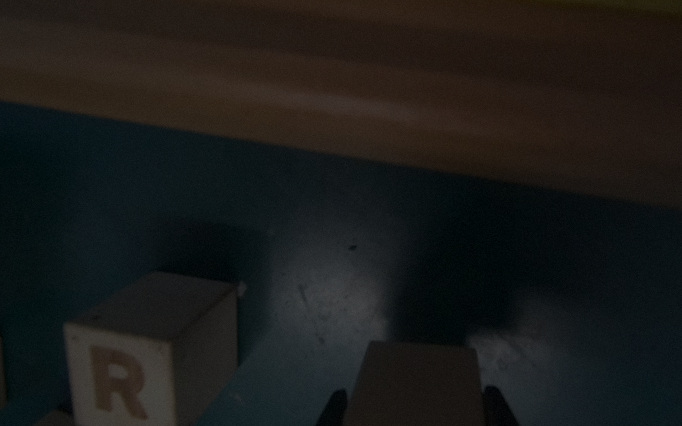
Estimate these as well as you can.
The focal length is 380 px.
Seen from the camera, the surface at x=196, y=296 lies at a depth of 4.8 in.
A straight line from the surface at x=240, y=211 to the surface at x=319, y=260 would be 1.1 in long.
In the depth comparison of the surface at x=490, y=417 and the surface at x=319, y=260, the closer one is the surface at x=490, y=417.
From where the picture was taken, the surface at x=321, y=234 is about 4.7 in away.
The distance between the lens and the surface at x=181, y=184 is 5.1 in.
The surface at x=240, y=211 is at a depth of 4.9 in.
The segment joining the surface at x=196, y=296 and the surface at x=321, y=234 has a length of 1.6 in.
